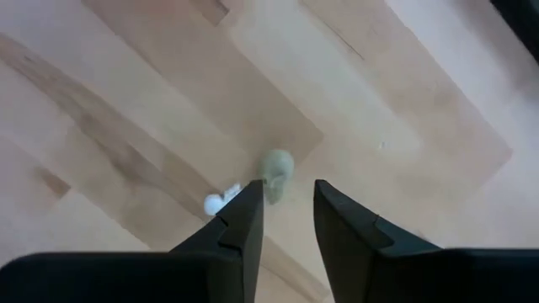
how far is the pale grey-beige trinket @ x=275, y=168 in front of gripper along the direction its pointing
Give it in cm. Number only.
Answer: 6.9
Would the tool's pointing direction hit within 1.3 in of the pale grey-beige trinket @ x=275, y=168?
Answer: yes
